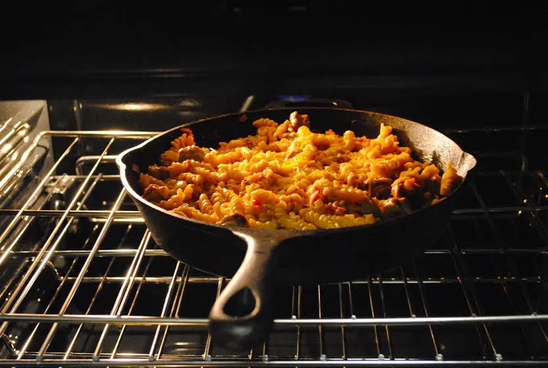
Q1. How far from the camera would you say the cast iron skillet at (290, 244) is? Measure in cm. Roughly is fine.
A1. Its depth is about 55 centimeters.

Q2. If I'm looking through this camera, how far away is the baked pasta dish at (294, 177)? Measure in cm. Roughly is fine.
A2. The camera is 71 centimeters from the baked pasta dish at (294, 177).

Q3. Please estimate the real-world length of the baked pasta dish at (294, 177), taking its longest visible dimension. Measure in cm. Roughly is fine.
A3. That's around 27 centimeters.

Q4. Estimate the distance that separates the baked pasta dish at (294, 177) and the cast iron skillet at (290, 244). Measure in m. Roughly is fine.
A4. About 0.17 meters.

